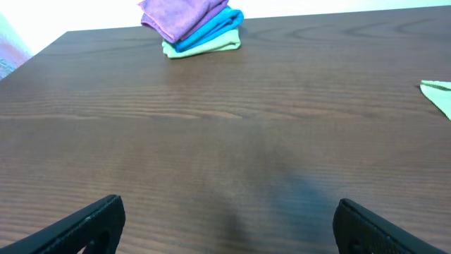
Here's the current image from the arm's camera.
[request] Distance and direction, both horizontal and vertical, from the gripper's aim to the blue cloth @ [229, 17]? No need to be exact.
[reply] 4 millimeters to the right, 68 millimeters up.
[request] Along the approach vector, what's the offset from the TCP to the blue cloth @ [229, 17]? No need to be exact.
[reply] 419 millimeters.
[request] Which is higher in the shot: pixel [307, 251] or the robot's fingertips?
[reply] The robot's fingertips.
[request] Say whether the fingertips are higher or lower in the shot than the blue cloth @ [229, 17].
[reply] Lower.
